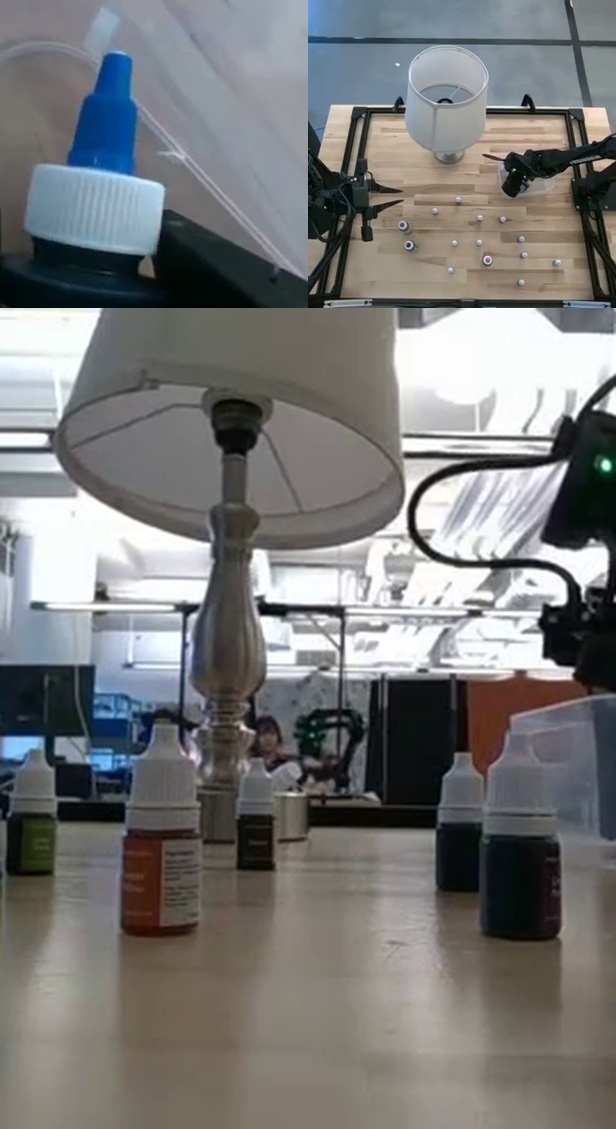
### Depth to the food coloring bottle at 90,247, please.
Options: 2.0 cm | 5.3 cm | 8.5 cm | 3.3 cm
8.5 cm

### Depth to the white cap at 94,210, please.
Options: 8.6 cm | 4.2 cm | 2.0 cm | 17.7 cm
8.6 cm

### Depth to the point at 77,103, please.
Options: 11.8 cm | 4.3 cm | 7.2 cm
11.8 cm

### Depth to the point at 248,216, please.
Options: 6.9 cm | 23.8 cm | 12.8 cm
12.8 cm

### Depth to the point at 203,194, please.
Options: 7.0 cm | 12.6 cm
12.6 cm

